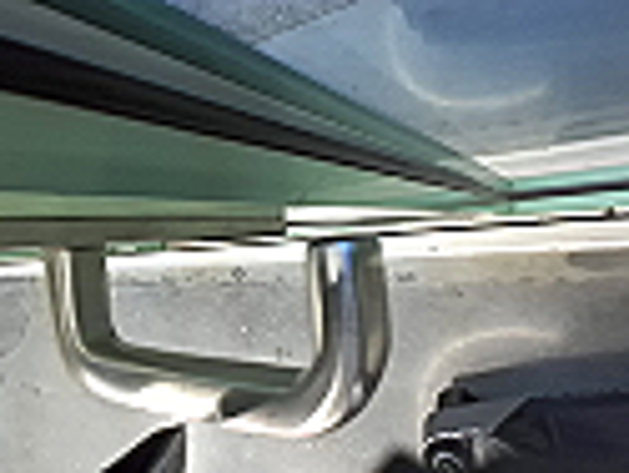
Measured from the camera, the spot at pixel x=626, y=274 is nine hundred seventy-four millimetres away.
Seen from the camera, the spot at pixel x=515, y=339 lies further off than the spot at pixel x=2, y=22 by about one thousand eleven millimetres.
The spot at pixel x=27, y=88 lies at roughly seventy-five millimetres from the camera.
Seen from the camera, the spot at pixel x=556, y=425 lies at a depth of eight hundred sixty millimetres.
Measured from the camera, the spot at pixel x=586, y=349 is one thousand twelve millimetres away.
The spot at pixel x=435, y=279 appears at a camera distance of one thousand one hundred sixty-one millimetres.
